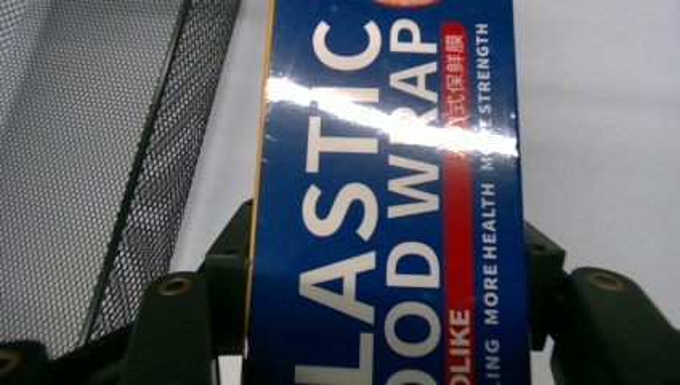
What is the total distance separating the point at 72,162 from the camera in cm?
23.1

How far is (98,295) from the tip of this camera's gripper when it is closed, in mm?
117

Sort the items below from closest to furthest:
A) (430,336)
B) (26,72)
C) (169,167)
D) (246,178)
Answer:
(430,336)
(169,167)
(246,178)
(26,72)

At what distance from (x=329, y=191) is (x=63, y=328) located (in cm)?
23.1

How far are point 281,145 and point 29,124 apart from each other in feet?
0.871

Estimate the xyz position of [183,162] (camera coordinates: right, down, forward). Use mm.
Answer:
(-85, -16, 190)

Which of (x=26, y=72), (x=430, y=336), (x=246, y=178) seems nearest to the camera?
(x=430, y=336)

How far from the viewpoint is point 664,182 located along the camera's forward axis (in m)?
0.180

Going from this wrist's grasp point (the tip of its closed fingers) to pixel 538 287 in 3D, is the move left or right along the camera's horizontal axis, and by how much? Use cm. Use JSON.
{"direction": "right", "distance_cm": 3.4}

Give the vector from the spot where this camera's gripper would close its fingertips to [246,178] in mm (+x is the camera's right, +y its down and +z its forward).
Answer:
(-65, -15, 97)

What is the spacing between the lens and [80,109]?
0.238m

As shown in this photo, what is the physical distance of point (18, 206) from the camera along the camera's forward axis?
0.231 meters

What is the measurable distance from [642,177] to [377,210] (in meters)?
0.187

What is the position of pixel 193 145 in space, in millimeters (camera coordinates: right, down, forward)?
(-82, -26, 196)

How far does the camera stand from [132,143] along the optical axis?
0.228 metres

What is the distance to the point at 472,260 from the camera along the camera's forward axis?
6.9cm

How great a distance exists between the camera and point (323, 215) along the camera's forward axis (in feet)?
0.239

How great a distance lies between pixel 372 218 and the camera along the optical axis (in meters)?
0.072

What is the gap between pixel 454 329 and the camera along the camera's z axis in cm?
6.7

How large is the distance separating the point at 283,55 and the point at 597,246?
0.610 ft

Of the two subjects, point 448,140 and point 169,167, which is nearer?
point 448,140

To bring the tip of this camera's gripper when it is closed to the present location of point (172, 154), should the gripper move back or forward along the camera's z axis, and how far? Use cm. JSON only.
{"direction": "forward", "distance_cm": 6.3}

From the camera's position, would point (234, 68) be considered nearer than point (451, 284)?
No

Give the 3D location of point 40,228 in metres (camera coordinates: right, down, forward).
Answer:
(-0.195, 0.024, 0.225)

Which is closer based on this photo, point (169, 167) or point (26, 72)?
point (169, 167)
